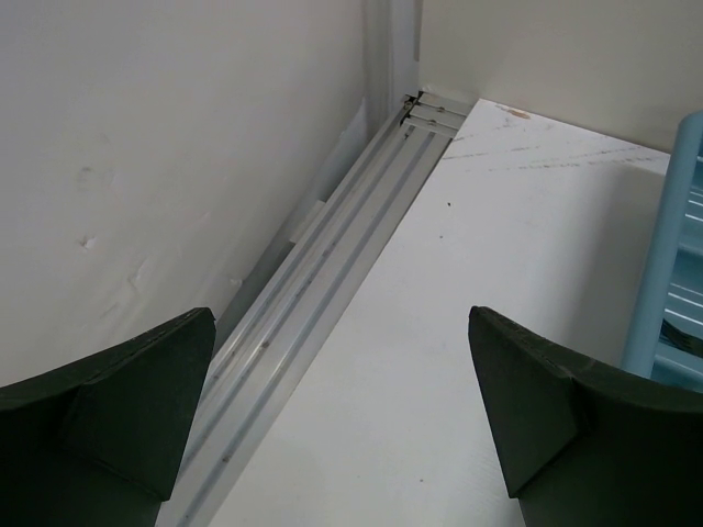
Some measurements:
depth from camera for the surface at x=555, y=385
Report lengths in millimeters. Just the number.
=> 86
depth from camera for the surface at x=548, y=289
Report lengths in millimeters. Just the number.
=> 430
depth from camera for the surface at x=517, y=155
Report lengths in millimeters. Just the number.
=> 525
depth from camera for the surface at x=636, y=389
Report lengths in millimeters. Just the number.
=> 75
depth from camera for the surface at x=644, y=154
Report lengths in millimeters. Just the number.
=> 512
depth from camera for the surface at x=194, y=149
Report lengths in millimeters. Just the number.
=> 366
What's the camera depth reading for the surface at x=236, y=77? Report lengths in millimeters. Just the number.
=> 375
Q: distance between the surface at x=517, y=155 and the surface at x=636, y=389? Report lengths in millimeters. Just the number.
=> 501
